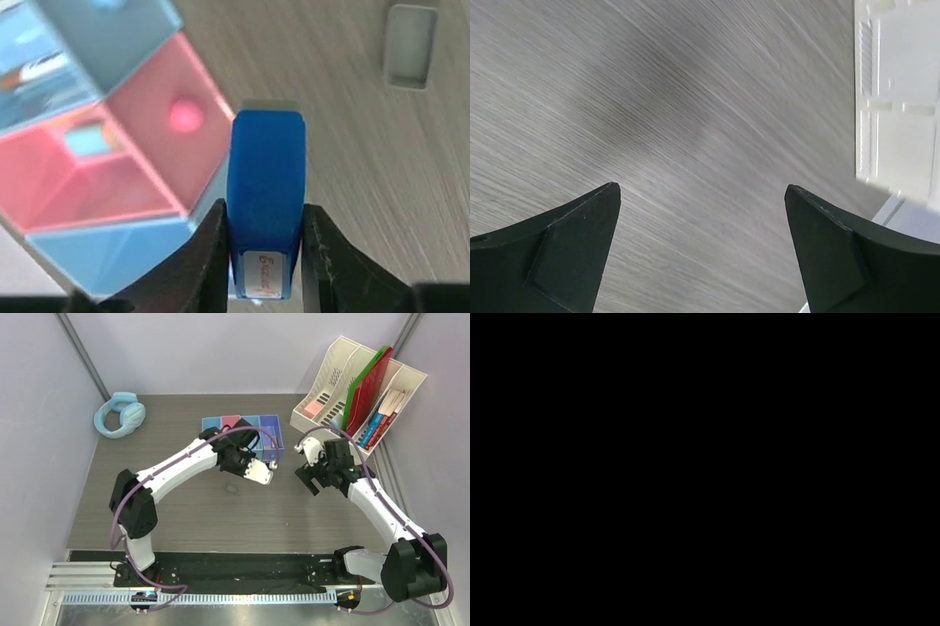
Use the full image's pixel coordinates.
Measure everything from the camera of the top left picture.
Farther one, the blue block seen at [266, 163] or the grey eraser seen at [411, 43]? grey eraser
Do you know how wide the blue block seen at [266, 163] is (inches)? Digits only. 0.8
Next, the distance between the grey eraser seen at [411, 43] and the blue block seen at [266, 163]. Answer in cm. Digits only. 13.8
